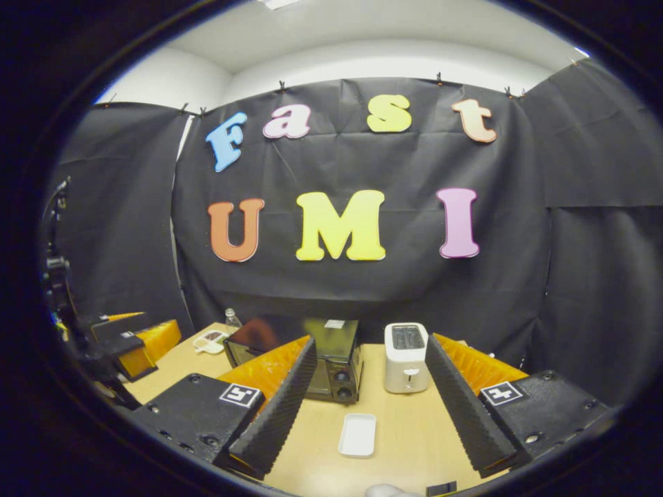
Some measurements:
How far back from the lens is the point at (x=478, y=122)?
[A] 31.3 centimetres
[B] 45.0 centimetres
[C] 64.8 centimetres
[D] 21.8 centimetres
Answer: C
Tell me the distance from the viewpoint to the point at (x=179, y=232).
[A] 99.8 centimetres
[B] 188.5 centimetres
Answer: A
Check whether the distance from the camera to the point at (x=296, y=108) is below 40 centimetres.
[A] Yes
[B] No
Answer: B
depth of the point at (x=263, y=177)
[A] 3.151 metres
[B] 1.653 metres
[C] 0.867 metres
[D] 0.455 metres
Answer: C
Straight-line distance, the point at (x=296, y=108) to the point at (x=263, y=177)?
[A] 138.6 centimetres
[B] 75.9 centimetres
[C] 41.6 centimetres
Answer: C
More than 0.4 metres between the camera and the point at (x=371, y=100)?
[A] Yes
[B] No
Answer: A
